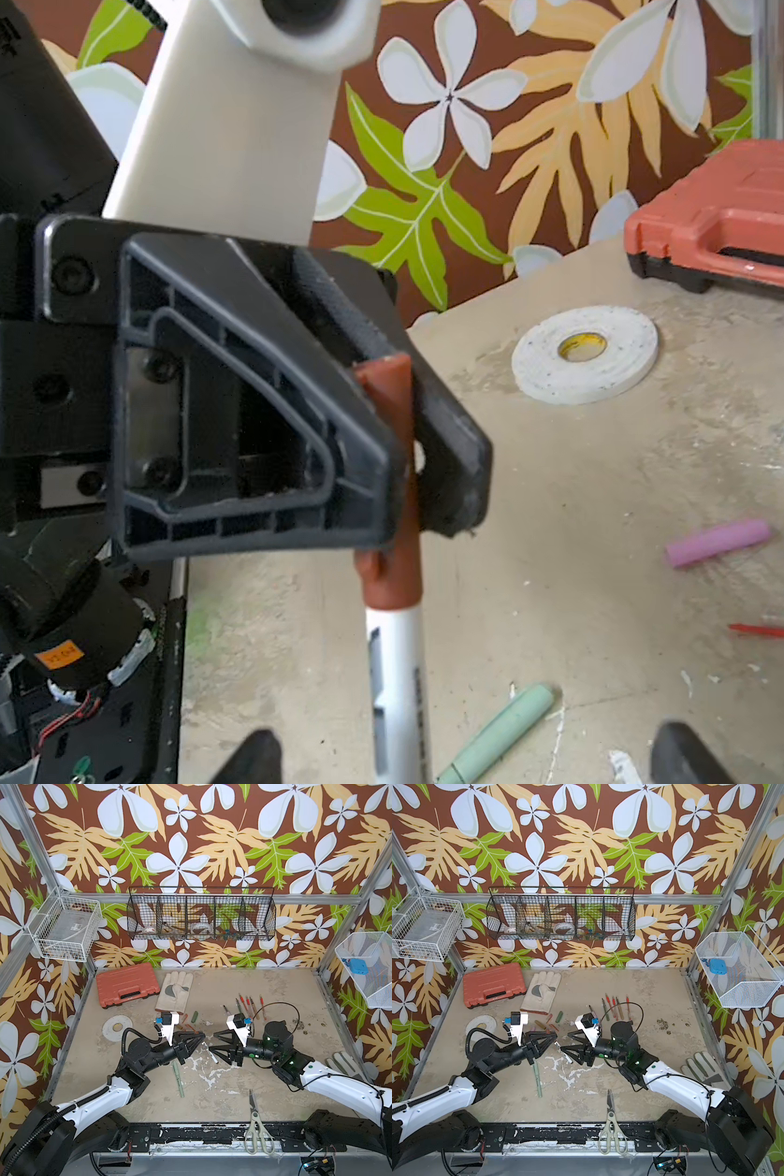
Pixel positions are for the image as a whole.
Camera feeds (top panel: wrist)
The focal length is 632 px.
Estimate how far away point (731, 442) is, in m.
0.420
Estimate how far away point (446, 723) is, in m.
0.333
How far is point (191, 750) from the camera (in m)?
0.367
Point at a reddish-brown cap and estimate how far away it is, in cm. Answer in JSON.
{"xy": [390, 586], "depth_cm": 10.5}
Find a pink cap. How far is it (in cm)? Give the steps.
Location: (717, 544)
Edges: (666, 558), (769, 525)
Size in the image = sqrt((769 - 666)**2 + (558 - 525)**2) = 108 px
Real size ~ 6.0 cm
Distance from the camera = focal length * real size / size in the image = 632 * 6.0 / 108 = 35.1 cm
